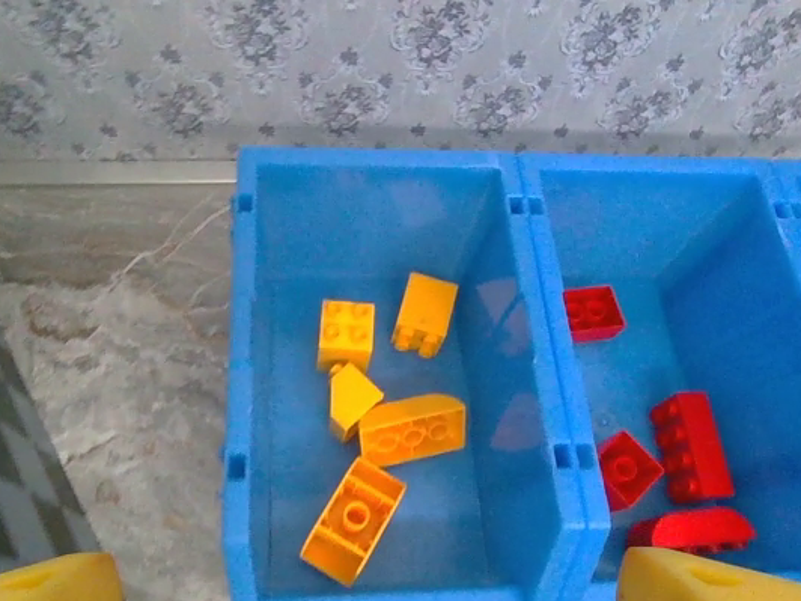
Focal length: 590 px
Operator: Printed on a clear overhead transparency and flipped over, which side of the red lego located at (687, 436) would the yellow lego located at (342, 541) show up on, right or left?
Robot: right
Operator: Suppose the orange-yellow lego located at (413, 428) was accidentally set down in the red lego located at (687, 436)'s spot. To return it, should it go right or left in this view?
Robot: left
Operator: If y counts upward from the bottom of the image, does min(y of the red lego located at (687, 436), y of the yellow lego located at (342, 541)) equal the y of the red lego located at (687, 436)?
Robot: no
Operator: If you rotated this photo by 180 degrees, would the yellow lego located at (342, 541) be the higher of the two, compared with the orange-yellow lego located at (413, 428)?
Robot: yes
